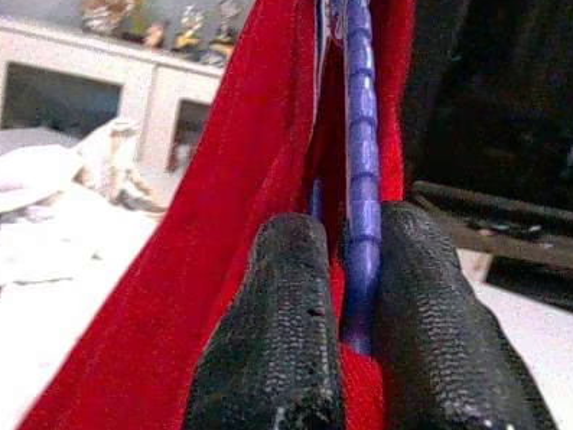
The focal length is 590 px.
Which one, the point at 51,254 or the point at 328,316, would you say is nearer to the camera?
the point at 328,316

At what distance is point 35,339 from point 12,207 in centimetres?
17.7

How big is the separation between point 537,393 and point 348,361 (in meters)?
0.026

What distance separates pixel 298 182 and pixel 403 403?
0.071 meters

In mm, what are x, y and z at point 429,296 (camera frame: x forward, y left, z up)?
(71, -17, -10)

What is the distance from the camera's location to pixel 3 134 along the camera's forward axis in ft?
3.365

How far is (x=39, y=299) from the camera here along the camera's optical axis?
0.448m

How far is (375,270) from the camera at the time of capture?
84 millimetres

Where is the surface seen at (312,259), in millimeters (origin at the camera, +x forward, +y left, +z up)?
(77, -3, -6)

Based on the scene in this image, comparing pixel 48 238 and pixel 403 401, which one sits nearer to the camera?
pixel 403 401

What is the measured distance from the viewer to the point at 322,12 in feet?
0.430

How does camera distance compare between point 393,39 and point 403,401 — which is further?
point 393,39

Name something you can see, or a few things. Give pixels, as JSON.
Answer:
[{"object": "blue hanger", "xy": [358, 91]}]

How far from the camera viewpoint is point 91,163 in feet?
2.014

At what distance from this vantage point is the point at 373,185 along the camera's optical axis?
0.304 feet

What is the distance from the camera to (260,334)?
6.5 centimetres

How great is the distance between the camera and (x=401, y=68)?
0.137 metres

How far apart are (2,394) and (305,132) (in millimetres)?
299
